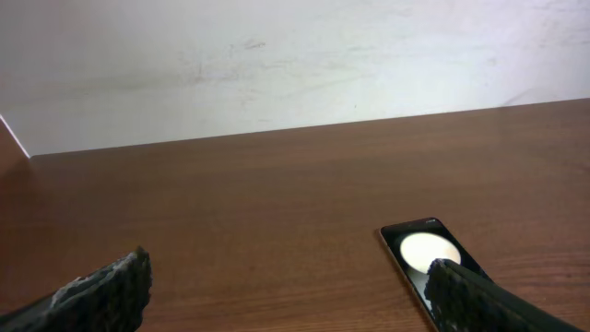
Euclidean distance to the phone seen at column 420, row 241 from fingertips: 267 mm
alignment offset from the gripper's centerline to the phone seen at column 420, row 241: right 135 mm, then down 141 mm
